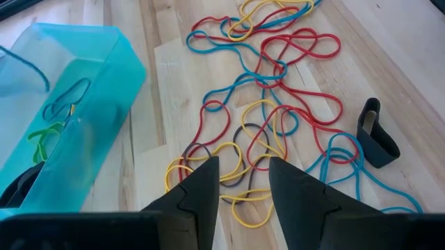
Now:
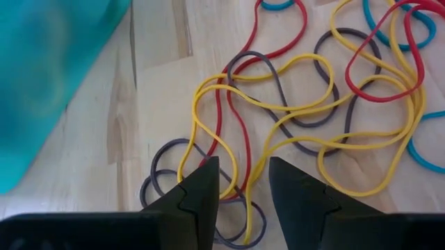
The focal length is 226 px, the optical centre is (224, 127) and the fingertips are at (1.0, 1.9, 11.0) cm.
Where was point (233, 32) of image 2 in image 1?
[189, 126]
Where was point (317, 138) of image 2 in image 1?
[230, 196]
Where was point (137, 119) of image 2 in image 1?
[135, 187]
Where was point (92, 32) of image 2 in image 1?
[107, 133]
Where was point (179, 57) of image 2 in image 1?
[158, 145]
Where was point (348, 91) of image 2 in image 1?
[249, 164]
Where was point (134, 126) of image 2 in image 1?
[133, 192]
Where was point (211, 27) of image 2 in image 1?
[176, 123]
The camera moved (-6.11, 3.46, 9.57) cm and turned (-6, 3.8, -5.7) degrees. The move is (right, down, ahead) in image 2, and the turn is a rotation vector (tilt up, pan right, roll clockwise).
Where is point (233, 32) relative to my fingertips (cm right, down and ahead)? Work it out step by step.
Same point in image 1: (189, 126)
Lens distortion: small
Without the rotation = (189, 126) rotated by (6, -3.8, 5.7) degrees = (175, 98)
Parallax in y = 98 - 32 = 66 px
Pixels from centre = 98 - 127 = -29 px
Depth = (focal length * move down - pixels from centre * move ahead) / parallax = (226 * 3.46 - (-29) * 9.57) / 66 = (781.96 - (-277.53)) / 66 = 1059.49 / 66 = 16.1 cm
Right of the camera = (x - centre x) * depth / focal length = (233 - 224) * 16.1 / 226 = 0.6 cm
Down from the camera = (y - centre y) * depth / focal length = (32 - 127) * 16.1 / 226 = -6.8 cm
Offset = (right, down, depth) - fingertips = (0.6, -6.8, 16.1) - (1.0, 1.9, 11.0) = (-0.4, -8.7, 5.1) cm
If I closed now, would that point be between the fingertips? no
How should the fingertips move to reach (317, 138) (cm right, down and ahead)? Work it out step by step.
Same point in image 1: (230, 196)
Lens distortion: small
Without the rotation = (230, 196) rotated by (6, -3.8, 5.7) degrees = (209, 170)
Parallax in x = 209 - 317 = -108 px
Pixels from centre = 209 - 224 = -15 px
Depth = (focal length * move right - pixels from centre * move ahead) / parallax = (226 * (-6.11) - (-15) * 9.57) / (-108) = (-1380.86 - (-143.55)) / (-108) = -1237.31 / (-108) = 11.5 cm
Right of the camera = (x - centre x) * depth / focal length = (317 - 224) * 11.5 / 226 = 4.7 cm
Down from the camera = (y - centre y) * depth / focal length = (138 - 127) * 11.5 / 226 = 0.6 cm
Offset = (right, down, depth) - fingertips = (4.7, 0.6, 11.5) - (1.0, 1.9, 11.0) = (3.7, -1.3, 0.5) cm
If I closed now, would that point be between the fingertips? maybe
